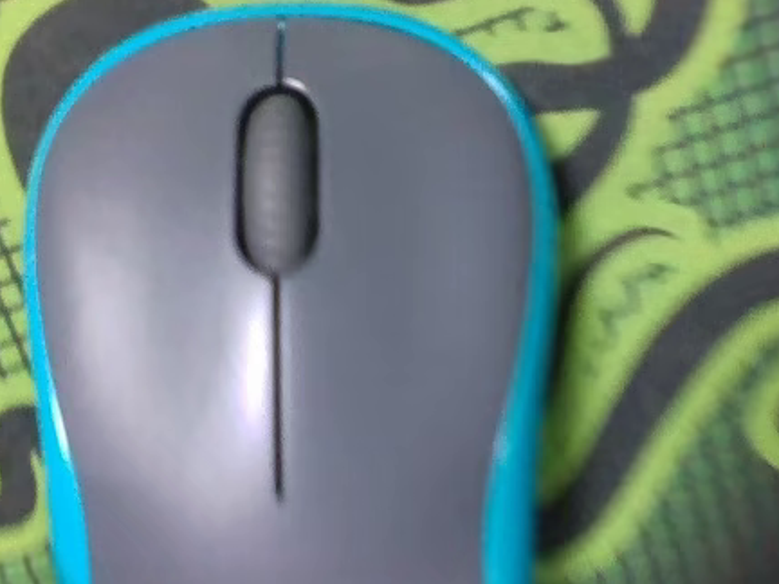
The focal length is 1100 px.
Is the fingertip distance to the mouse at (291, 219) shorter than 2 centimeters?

No

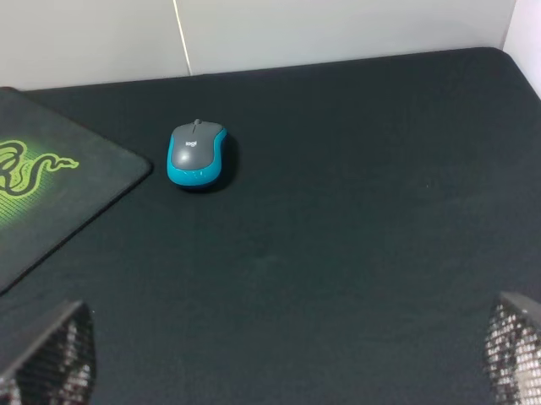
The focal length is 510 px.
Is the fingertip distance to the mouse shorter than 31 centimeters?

No

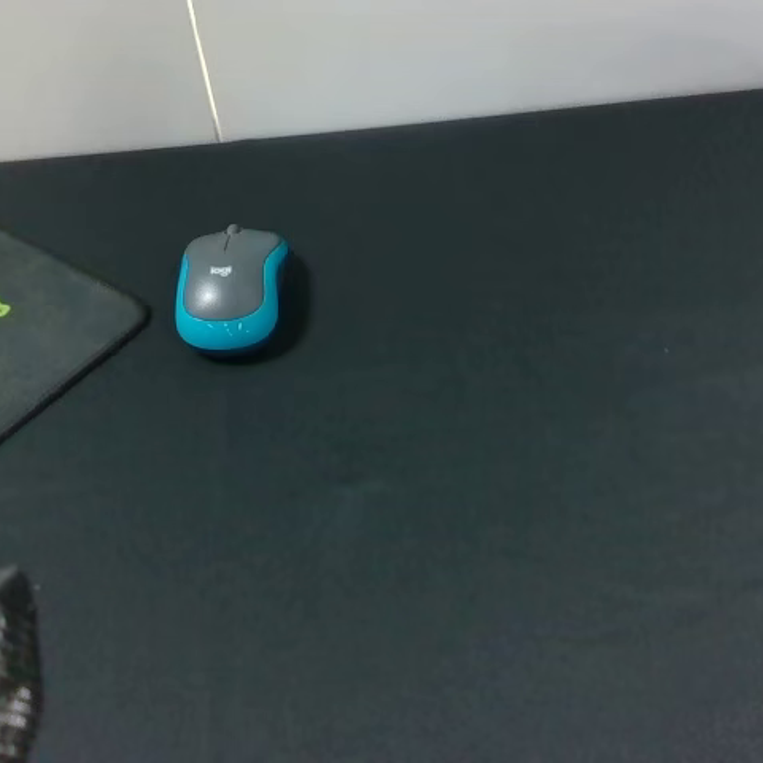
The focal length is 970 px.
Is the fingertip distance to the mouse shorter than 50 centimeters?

Yes

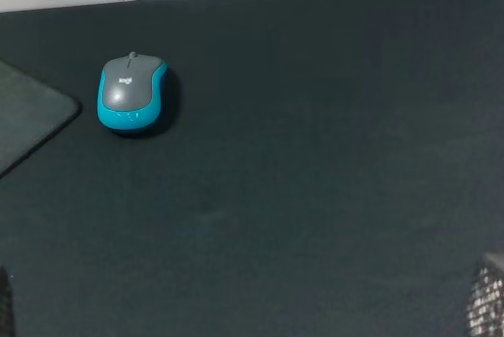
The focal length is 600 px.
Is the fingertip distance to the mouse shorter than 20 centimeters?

No

